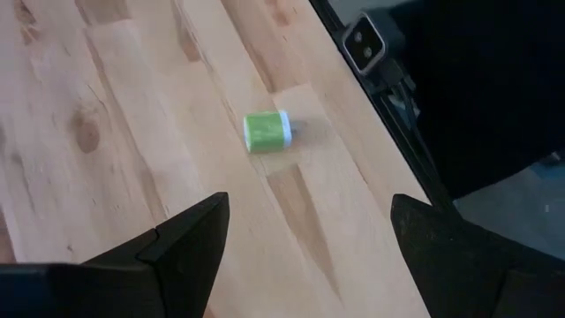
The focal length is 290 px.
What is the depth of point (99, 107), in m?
0.236
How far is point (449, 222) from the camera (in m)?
0.079
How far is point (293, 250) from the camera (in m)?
0.231
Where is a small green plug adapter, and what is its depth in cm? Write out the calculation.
Position in the image: (267, 131)
Edge pixels: (243, 135), (292, 129)
Apparent span = sqrt((292 - 243)^2 + (135 - 129)^2) = 49 px
Actual span ≈ 3.9 cm
Distance from the camera = focal length * actual span / apparent span = 290 * 3.9 / 49 = 23.1 cm
